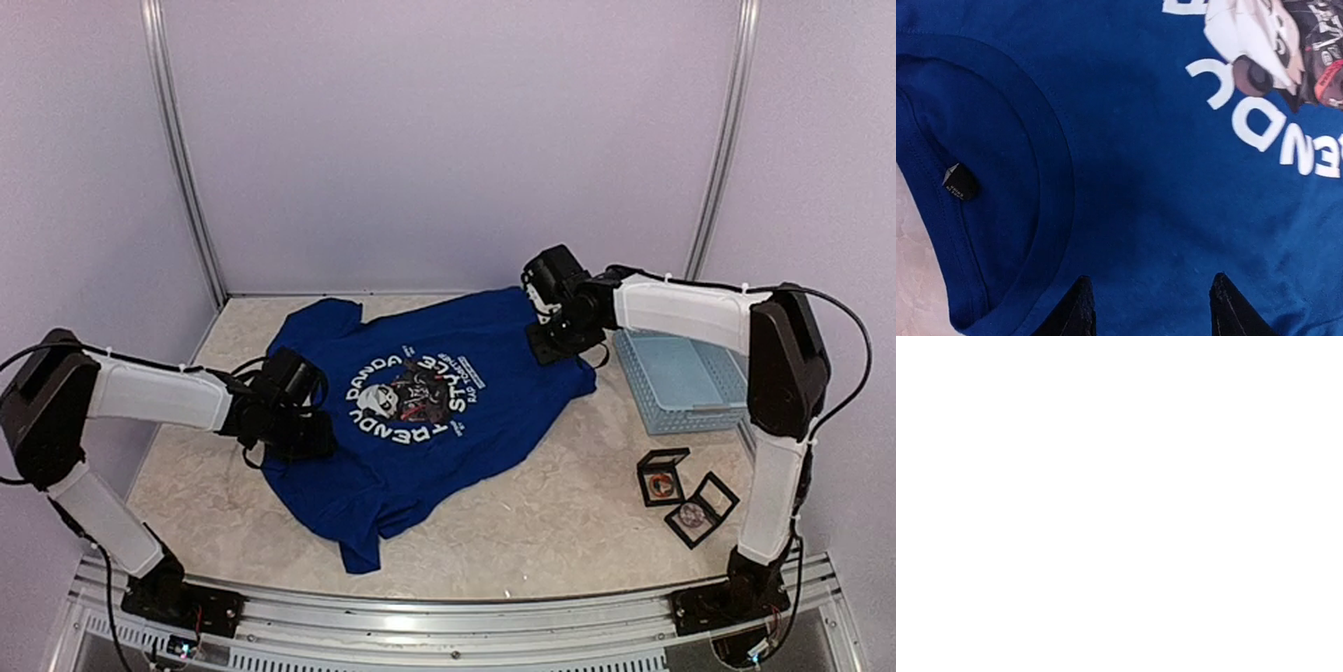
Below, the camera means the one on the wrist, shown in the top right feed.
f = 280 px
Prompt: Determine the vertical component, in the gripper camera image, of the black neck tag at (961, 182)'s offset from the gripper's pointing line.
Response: up by 21 millimetres

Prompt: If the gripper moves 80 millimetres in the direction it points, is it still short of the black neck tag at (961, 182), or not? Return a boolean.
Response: false

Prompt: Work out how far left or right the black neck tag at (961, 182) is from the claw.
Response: left by 90 millimetres

